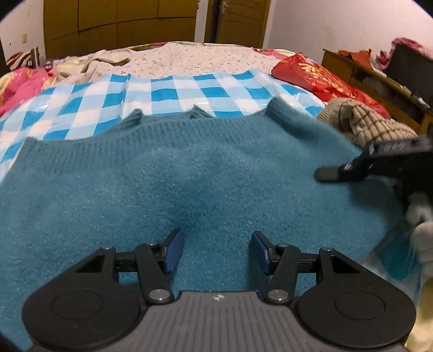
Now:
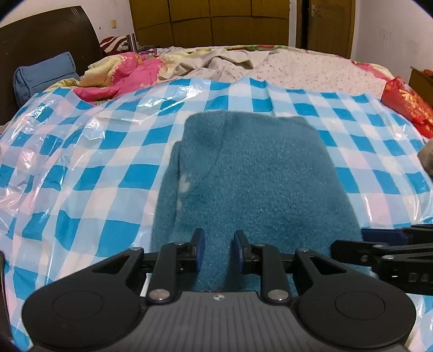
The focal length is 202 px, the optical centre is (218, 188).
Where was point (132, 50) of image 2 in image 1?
[35, 65]
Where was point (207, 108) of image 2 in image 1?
[59, 114]
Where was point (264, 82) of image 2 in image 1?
[127, 75]
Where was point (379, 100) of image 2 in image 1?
[269, 74]
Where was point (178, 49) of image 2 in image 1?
[73, 58]
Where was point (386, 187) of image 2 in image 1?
hidden
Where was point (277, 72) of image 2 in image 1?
[149, 64]
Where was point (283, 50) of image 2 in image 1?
[170, 44]
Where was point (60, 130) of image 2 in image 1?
out of view
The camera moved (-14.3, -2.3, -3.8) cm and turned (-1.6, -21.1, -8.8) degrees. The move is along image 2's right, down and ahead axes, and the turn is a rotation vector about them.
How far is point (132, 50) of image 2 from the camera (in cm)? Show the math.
Same point in image 1: (35, 65)
Lens distortion: too large to triangulate
Depth ≈ 108.0 cm
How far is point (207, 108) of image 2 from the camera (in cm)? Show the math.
Same point in image 1: (59, 114)
Lens distortion: too large to triangulate
Depth ≈ 41.3 cm
